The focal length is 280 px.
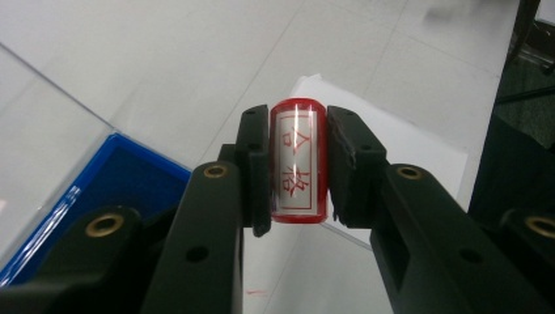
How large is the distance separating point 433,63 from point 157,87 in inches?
9.77

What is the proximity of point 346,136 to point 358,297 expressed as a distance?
14.5 cm

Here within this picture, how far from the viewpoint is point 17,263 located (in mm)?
171

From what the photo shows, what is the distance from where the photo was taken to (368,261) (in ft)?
0.647

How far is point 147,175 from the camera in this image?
196 millimetres

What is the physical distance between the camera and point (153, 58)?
0.803 ft

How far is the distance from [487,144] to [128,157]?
0.407 m

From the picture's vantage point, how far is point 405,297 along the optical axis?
0.065 m

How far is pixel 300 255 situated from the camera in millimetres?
196

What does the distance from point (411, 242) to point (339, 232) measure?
144 mm

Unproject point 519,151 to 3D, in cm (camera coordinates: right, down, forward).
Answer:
(30.9, -0.7, 35.7)

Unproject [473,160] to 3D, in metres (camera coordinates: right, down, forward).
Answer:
(0.161, 0.003, 0.229)

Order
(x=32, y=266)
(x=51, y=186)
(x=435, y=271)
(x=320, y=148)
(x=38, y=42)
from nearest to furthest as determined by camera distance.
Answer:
(x=435, y=271), (x=320, y=148), (x=32, y=266), (x=51, y=186), (x=38, y=42)

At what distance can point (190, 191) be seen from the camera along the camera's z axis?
72 millimetres

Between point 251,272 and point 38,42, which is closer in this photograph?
point 251,272

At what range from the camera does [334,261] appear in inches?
7.72

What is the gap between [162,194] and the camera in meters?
0.193

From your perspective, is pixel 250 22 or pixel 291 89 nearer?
pixel 291 89

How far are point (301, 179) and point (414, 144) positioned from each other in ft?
0.530

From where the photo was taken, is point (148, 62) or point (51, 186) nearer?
point (51, 186)

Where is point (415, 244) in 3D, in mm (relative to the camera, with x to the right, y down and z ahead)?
(30, 19, 61)

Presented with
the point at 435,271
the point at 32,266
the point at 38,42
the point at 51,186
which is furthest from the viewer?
the point at 38,42

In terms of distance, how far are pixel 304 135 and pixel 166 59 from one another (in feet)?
0.629
